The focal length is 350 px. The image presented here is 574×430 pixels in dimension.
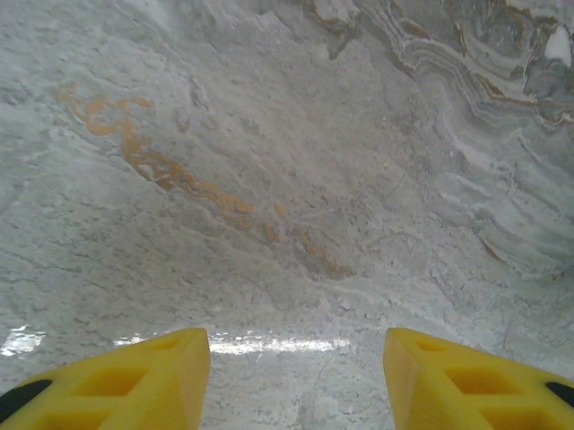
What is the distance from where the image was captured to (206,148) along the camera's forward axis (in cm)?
12.4

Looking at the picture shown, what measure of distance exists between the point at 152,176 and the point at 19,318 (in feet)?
0.20

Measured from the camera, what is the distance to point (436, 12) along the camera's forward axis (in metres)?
0.15

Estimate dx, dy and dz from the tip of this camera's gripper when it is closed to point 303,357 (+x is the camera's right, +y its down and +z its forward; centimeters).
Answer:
(0.4, 2.6, 5.7)

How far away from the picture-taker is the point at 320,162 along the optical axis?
14.1 cm

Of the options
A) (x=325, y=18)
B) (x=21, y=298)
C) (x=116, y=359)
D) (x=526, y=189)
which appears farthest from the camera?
(x=526, y=189)

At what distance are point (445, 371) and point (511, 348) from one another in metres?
0.17

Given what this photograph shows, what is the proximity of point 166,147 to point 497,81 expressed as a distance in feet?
0.52

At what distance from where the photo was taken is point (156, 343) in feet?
0.26

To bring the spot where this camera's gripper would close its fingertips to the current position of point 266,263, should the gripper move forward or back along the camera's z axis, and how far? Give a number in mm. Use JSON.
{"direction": "forward", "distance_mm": 45}

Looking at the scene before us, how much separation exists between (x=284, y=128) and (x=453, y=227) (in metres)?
0.10

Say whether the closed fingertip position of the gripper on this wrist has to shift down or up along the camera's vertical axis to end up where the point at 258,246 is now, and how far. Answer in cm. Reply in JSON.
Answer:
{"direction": "up", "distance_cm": 2.3}

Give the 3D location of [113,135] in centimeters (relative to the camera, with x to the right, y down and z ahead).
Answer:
(-5.8, -2.6, 11.3)

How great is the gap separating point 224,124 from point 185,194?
0.094 ft

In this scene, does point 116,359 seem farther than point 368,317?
No

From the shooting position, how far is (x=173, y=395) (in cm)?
6.9

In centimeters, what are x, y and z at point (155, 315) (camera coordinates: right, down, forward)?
(-4.8, 3.6, 12.5)

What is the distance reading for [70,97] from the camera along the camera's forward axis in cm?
10.7

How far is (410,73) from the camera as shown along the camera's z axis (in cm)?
15.1

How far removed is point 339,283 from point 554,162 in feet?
0.47

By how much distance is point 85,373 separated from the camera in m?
0.07

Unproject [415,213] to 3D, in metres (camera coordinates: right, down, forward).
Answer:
(0.057, -0.001, 0.162)

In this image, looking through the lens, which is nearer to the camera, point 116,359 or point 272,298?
point 116,359

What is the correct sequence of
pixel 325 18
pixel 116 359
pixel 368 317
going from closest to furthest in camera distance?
pixel 116 359 < pixel 325 18 < pixel 368 317

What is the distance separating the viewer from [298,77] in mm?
133

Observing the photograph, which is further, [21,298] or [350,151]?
[350,151]

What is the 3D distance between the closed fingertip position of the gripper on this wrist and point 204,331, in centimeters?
2.4
